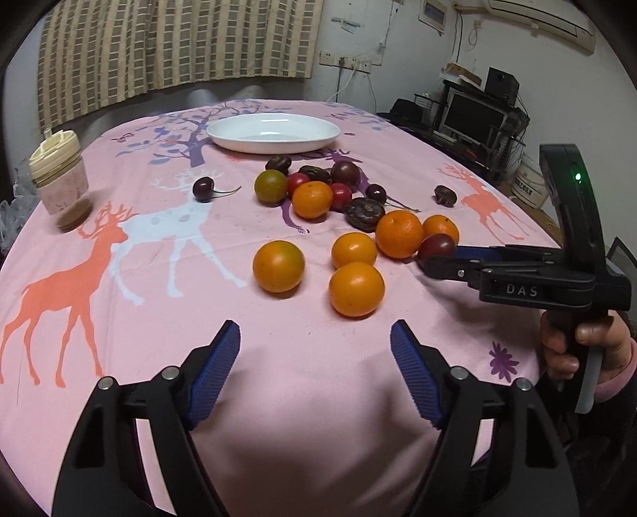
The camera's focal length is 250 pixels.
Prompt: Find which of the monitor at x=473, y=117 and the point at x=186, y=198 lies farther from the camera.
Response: The monitor at x=473, y=117.

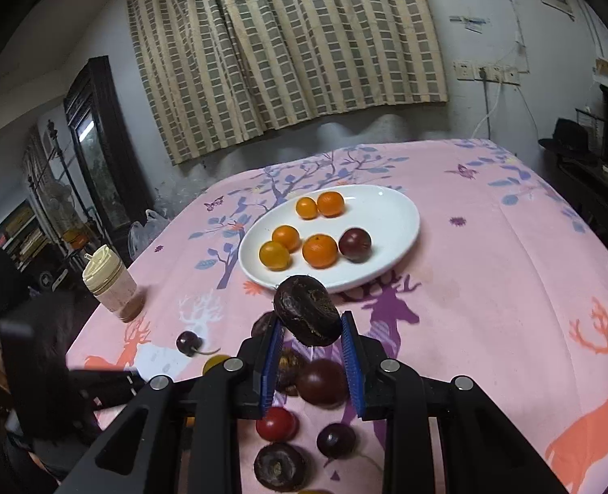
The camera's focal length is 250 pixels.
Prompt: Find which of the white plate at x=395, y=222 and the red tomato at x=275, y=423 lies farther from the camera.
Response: The white plate.

